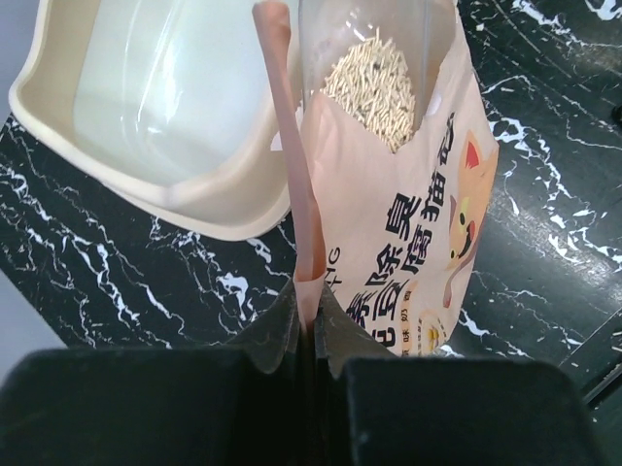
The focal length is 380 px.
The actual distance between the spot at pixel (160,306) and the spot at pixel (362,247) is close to 37.6 cm.
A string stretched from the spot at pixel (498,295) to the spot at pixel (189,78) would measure 40.9 cm.
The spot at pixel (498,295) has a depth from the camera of 35.8 cm.
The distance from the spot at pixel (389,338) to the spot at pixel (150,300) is 36.3 cm.
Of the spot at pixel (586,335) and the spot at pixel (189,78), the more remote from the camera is the spot at pixel (189,78).
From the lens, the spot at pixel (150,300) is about 46.9 cm away.
